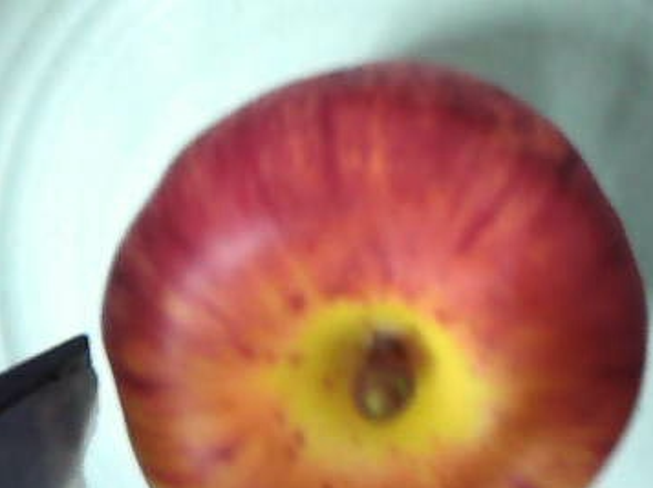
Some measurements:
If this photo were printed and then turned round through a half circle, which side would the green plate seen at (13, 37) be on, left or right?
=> right
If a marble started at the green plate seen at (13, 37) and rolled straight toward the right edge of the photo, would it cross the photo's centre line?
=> yes
